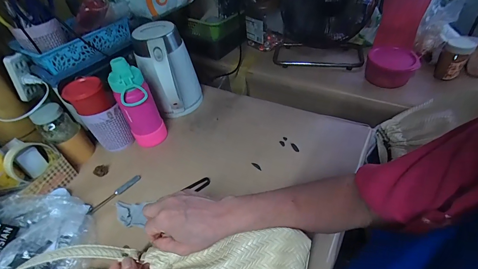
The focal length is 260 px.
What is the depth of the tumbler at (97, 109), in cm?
59.3
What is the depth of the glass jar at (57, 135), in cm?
58.8
